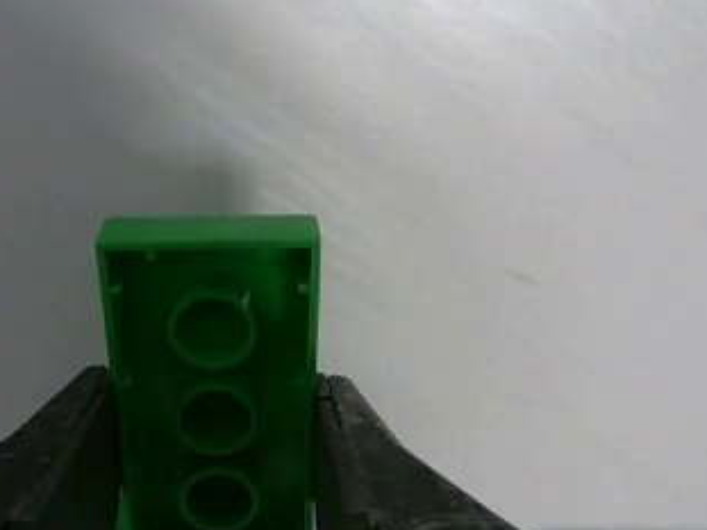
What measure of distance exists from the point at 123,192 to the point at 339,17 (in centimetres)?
4.6

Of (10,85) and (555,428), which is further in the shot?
(555,428)

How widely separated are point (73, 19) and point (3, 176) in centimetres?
2.9

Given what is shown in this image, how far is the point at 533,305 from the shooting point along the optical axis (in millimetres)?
178

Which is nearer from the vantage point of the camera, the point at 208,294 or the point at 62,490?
the point at 62,490

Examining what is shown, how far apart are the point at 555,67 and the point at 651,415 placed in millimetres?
81

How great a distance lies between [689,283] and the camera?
184mm

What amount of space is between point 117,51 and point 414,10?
4.9 centimetres

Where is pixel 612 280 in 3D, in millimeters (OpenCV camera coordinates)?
(50, 3, 180)

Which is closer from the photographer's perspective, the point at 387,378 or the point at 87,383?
the point at 87,383

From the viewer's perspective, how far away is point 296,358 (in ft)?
0.44

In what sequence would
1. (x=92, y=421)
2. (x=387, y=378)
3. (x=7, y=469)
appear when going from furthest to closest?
(x=387, y=378) > (x=92, y=421) > (x=7, y=469)

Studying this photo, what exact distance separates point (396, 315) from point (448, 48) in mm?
50

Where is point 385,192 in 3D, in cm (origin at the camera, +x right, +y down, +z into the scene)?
(0.5, -1.3, 16.1)

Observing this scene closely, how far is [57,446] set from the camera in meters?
0.10

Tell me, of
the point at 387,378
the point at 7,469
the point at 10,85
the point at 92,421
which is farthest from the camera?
the point at 387,378

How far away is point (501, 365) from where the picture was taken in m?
0.18

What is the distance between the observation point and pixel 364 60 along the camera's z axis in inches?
5.91

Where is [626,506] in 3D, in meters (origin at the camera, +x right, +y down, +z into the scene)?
(0.061, 0.054, 0.207)

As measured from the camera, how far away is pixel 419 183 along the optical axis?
162 mm

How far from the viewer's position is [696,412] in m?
0.20

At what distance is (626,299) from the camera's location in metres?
0.18

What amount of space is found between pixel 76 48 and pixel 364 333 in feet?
0.24
